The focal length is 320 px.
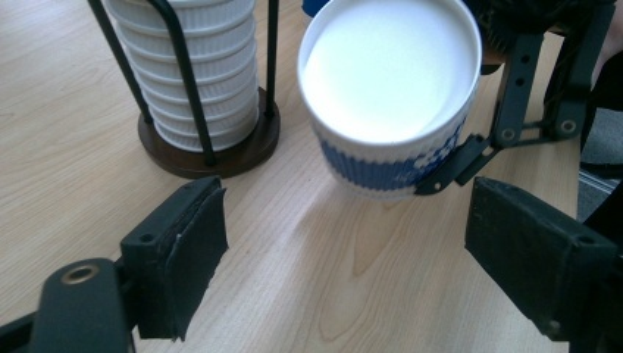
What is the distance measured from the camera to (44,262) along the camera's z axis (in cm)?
18.3

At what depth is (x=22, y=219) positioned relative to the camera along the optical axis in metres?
0.196

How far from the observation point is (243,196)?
0.225 meters

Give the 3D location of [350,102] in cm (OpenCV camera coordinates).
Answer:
(1.3, -2.5, 10.9)

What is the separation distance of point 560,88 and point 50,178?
0.973 feet

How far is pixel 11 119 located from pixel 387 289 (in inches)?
11.82

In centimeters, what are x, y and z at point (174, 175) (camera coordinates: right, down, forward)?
(-9.9, -0.1, 22.8)

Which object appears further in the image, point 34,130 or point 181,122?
point 34,130

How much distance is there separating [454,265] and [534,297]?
14.9 centimetres

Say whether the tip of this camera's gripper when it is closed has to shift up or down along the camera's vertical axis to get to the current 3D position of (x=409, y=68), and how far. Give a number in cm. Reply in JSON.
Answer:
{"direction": "up", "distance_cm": 4.4}

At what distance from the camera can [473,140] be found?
0.461 feet

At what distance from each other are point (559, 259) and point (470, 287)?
15.7cm

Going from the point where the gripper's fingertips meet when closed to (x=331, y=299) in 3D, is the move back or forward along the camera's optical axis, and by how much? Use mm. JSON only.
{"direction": "forward", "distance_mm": 76}

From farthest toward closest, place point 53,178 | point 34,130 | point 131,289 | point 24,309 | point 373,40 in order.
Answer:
1. point 34,130
2. point 53,178
3. point 24,309
4. point 373,40
5. point 131,289

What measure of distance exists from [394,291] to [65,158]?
244 millimetres

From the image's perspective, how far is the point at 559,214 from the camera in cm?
7.3

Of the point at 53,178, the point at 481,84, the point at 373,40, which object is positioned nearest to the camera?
the point at 373,40

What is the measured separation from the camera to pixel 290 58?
1.079 feet

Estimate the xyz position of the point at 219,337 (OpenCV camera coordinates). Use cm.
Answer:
(-5.0, 8.7, 17.1)

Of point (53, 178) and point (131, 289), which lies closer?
point (131, 289)

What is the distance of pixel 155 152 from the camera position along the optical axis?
0.227 metres

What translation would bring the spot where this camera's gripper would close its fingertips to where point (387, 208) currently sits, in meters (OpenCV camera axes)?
(0.045, 0.015, 0.118)

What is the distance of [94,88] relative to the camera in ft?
0.885

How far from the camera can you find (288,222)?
8.53 inches

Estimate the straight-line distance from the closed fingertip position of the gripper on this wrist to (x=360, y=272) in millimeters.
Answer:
105

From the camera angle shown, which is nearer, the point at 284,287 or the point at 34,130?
the point at 284,287

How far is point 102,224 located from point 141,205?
0.082 feet
